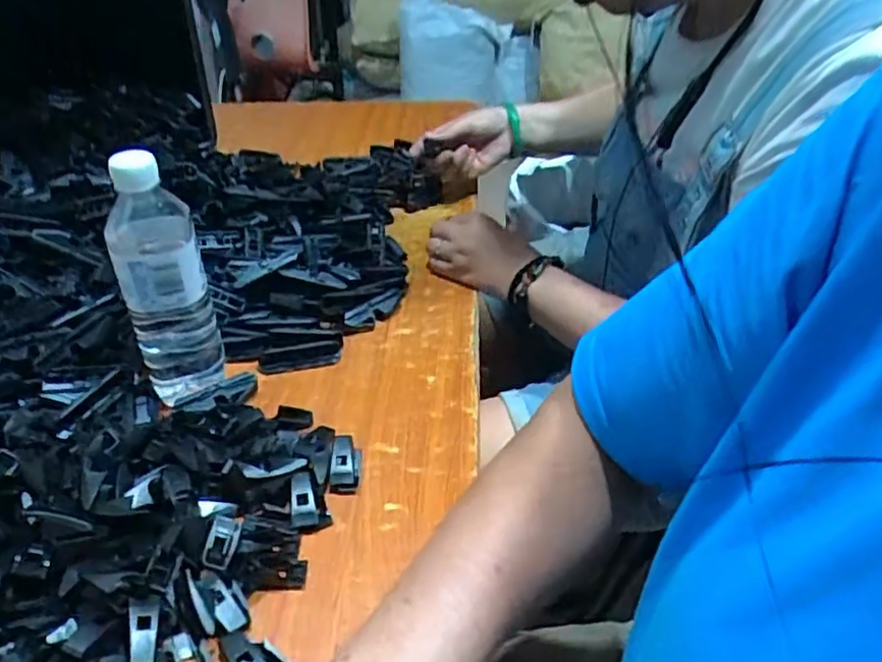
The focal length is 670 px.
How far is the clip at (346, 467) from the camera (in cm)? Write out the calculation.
Endpoints: (348, 434), (343, 494)
True span: about 4.5 cm
Span in the image = sqrt((348 - 343)^2 + (494 - 434)^2) = 60 px
Depth = focal length * true span / span in the image = 670 * 4.5 / 60 = 50.2 cm
